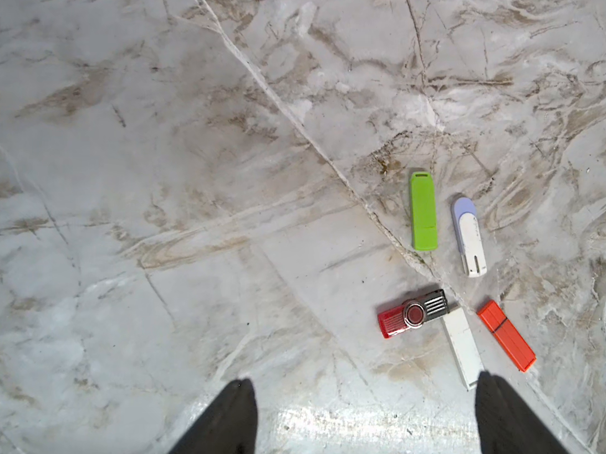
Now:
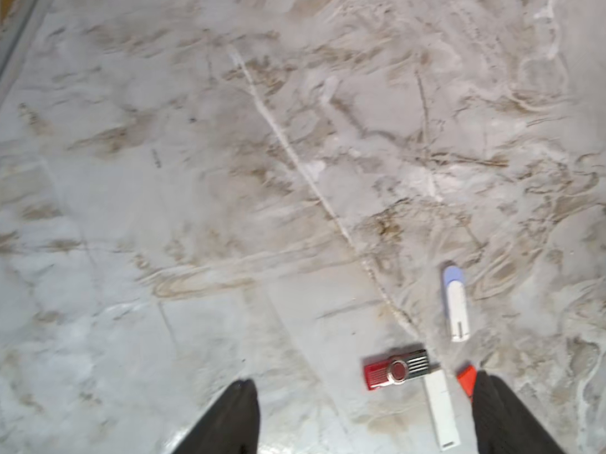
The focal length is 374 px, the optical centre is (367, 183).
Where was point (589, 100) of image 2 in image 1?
[596, 1]
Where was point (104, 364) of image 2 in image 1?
[95, 346]
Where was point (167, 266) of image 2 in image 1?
[149, 235]
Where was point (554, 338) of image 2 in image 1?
[576, 262]
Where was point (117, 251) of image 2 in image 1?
[91, 225]
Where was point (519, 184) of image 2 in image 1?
[527, 102]
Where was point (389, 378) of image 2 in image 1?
[406, 323]
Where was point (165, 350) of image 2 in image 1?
[160, 323]
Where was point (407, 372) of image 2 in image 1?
[425, 314]
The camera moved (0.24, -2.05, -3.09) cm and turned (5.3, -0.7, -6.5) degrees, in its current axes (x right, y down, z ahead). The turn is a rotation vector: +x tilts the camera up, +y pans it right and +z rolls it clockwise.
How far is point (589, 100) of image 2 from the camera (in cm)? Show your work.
Match in image 1: (596, 1)
Lens distortion: small, but non-square pixels can throw off triangulation
Depth ≈ 39.5 cm
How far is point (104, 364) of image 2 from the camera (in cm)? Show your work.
Match in image 1: (95, 346)
Lens distortion: small, but non-square pixels can throw off triangulation
Depth ≈ 27.5 cm
